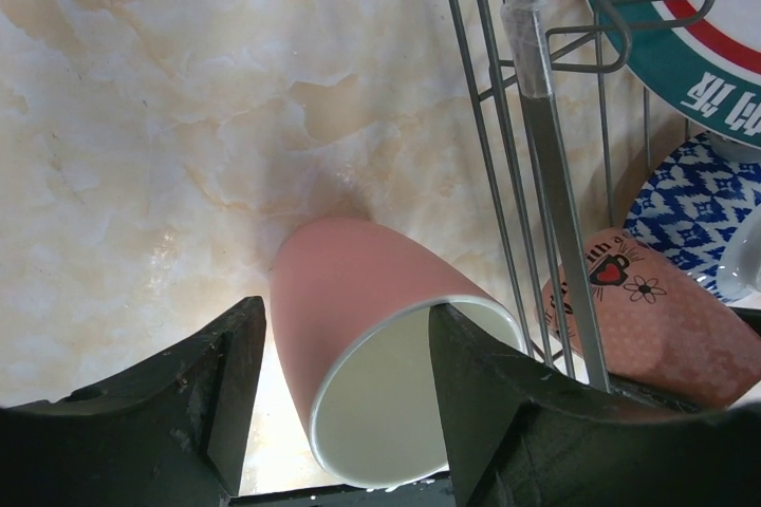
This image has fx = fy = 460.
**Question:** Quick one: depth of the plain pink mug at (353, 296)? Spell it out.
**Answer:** Fifteen centimetres

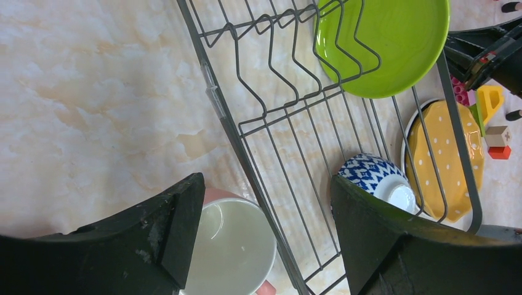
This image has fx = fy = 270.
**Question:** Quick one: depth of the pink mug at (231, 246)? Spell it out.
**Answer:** Twenty-five centimetres

